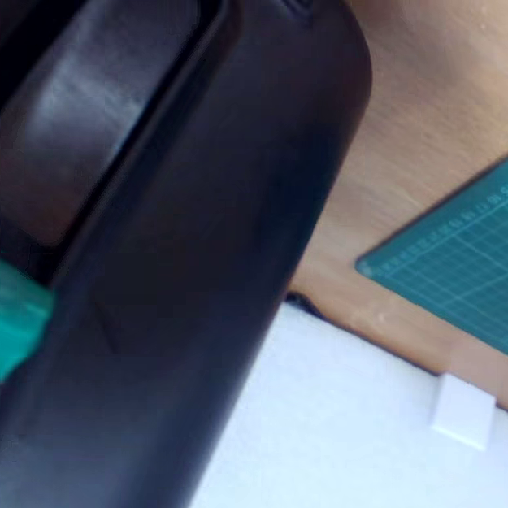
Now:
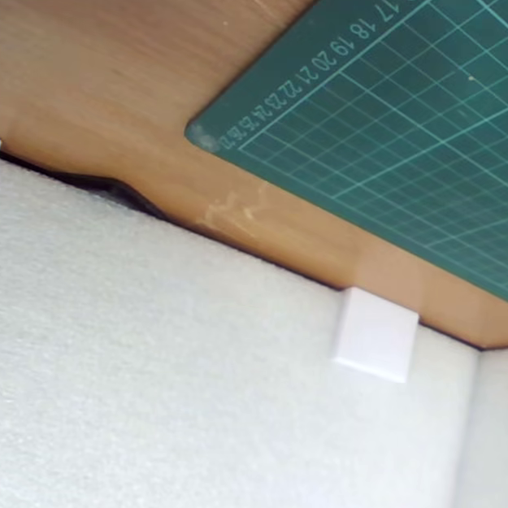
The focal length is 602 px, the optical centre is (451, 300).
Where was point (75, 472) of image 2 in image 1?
[258, 490]
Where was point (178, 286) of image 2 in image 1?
[330, 366]
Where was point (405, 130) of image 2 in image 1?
[489, 266]
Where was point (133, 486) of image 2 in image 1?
[293, 505]
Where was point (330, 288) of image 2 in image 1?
[429, 373]
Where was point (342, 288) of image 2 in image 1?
[438, 374]
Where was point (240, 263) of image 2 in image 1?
[370, 352]
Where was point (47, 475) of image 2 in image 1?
[241, 490]
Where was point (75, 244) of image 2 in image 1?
[271, 335]
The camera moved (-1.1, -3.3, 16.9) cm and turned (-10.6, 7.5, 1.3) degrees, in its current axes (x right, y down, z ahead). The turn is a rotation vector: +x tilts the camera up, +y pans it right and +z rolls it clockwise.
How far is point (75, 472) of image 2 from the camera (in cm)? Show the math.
Match in image 1: (258, 490)
Lens distortion: too large to triangulate
Estimated depth ≈ 37.8 cm
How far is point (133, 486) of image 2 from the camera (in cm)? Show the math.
Match in image 1: (293, 505)
Lens distortion: too large to triangulate
Estimated depth ≈ 39.7 cm
